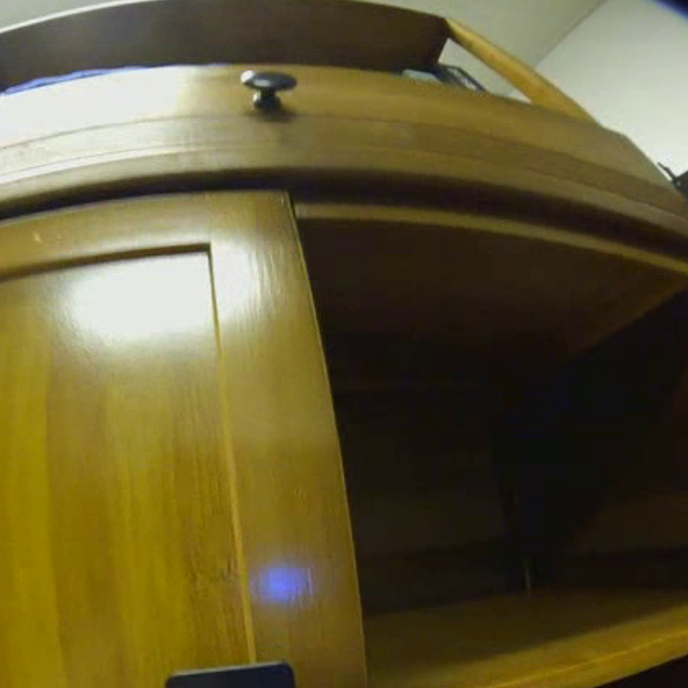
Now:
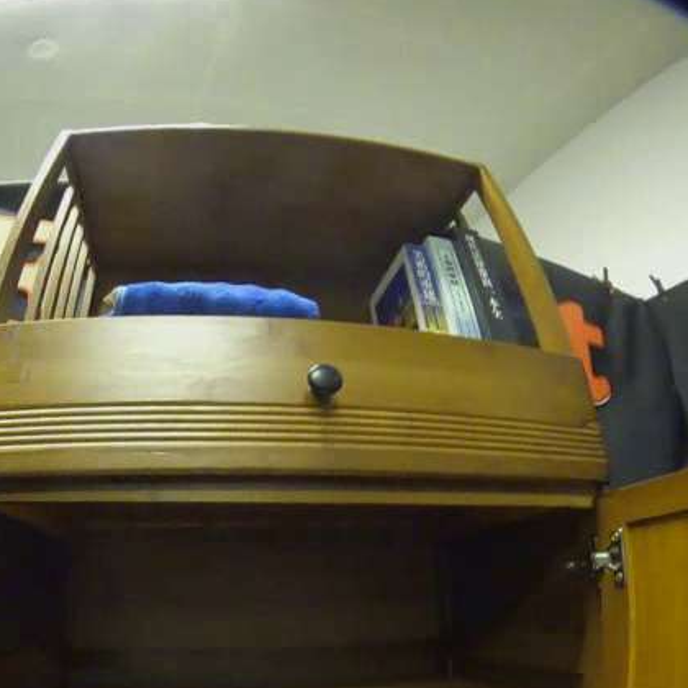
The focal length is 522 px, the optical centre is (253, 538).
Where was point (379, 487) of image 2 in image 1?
[392, 199]
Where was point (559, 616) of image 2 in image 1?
out of view
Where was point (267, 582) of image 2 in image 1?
hidden
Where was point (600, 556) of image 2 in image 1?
out of view
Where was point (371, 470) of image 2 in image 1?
[370, 168]
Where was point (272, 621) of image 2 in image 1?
hidden
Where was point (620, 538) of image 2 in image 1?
out of view
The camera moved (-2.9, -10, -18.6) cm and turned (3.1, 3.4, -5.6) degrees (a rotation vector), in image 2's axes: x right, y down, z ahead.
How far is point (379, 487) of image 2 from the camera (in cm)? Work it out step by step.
Same point in image 1: (392, 199)
Lens distortion: too large to triangulate
Depth ~ 36.2 cm
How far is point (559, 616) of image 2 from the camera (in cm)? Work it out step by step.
Same point in image 1: out of view, so can't triangulate
Depth ~ 43.7 cm
